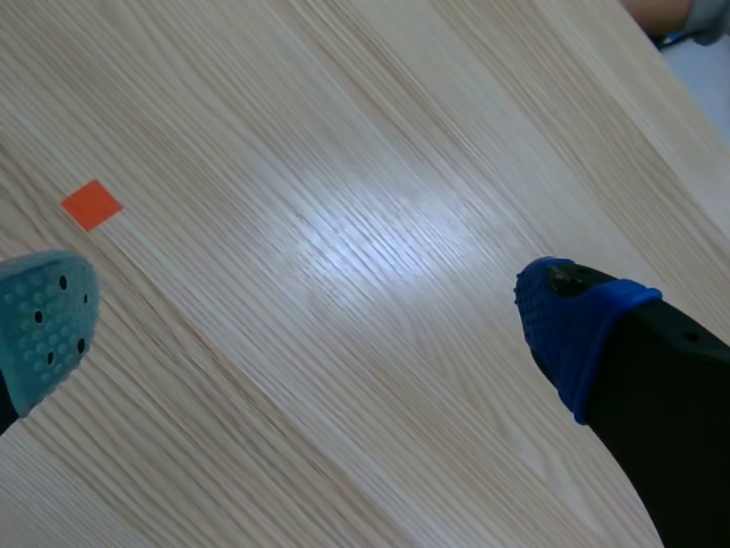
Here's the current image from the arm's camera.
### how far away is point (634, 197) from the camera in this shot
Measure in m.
Point (634, 197) sits about 0.378 m away.

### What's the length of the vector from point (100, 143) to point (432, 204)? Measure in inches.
The distance is about 7.3 in.

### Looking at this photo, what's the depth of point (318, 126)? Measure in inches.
That's 11.6 in.

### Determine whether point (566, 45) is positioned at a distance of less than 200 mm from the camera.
nope

